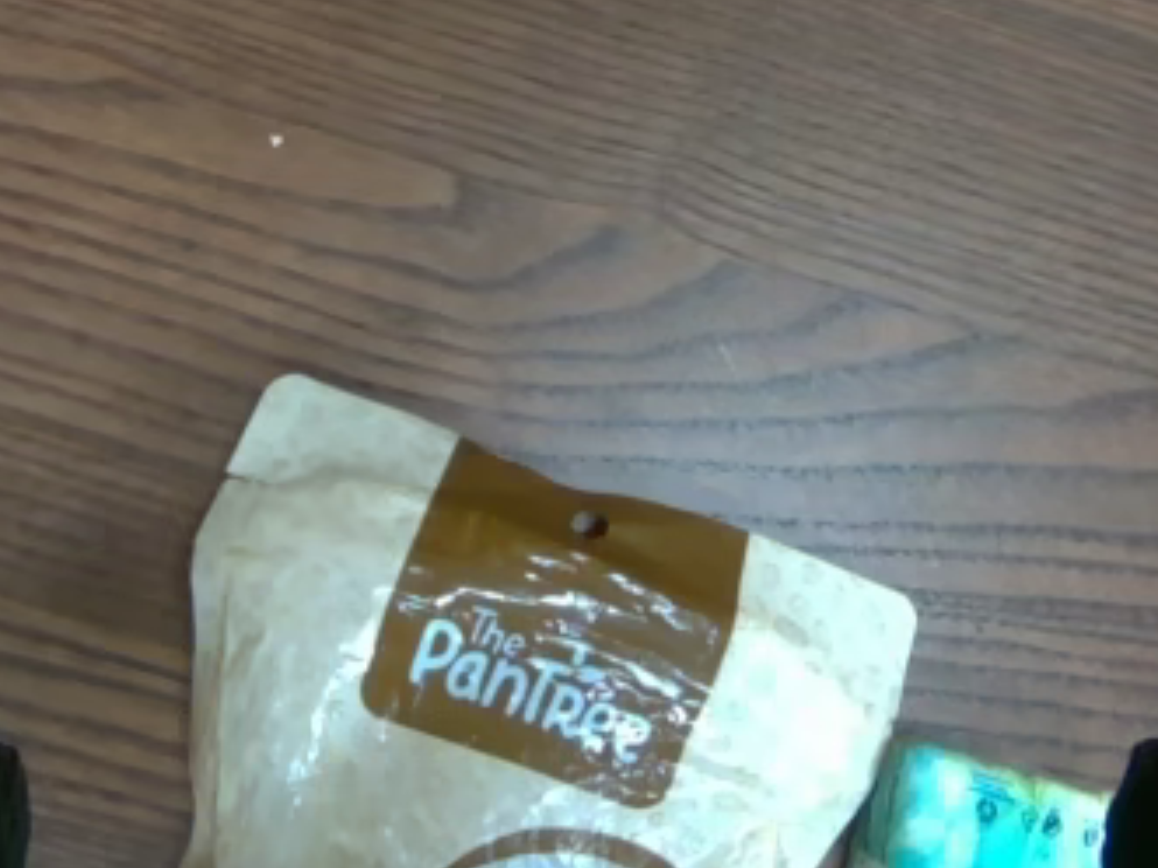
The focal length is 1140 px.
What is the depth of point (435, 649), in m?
0.226
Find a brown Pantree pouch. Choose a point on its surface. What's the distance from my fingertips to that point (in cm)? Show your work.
Where the fingertips would meet: at (546, 790), depth ≈ 9.5 cm
Brown Pantree pouch: at (547, 687), depth ≈ 23.0 cm
Ahead = object depth − fingertip depth = 23.0 − 9.5 = 13.5 cm
Right of the fingertips ≈ -0.1 cm
Down from the fingertips ≈ 2.7 cm
Straight-line distance = √(ahead² + right² + down²) = √(13.5² + (-0.1)² + 2.7²) = 13.8 cm
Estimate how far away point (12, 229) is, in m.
0.260
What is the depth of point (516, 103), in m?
0.277
